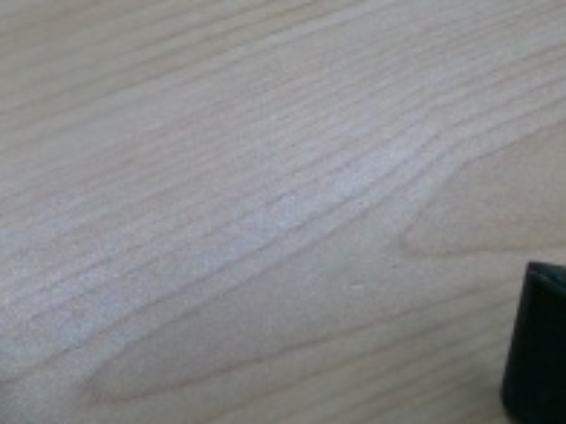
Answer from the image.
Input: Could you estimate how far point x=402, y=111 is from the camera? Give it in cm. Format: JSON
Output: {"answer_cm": 14}
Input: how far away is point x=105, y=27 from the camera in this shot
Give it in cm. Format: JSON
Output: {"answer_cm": 14}
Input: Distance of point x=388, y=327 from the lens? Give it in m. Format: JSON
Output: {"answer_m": 0.11}
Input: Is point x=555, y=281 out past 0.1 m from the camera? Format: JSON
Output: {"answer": false}
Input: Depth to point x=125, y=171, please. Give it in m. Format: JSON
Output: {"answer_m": 0.12}
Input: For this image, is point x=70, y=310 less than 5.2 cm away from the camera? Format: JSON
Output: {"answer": false}
